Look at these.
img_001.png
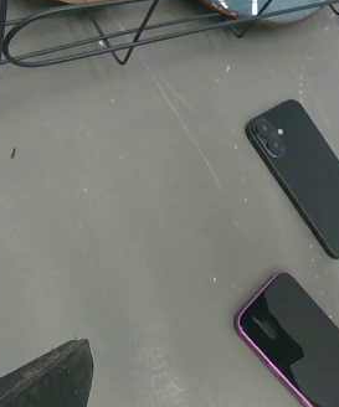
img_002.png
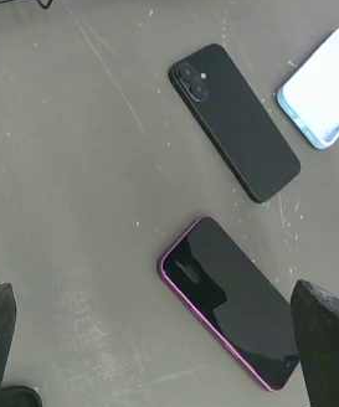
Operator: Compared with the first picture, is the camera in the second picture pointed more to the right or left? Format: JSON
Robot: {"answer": "right"}
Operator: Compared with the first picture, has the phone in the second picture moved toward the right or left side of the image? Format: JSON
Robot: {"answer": "left"}
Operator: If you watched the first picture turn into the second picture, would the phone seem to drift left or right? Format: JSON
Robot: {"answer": "left"}
